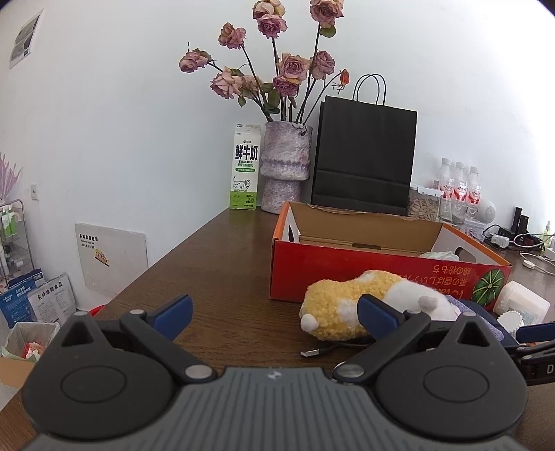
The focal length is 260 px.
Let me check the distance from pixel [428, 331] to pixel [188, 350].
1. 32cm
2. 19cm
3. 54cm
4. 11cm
2.
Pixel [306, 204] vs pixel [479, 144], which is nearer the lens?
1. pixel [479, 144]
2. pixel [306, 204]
2.
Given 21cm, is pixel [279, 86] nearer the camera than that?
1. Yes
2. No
2.
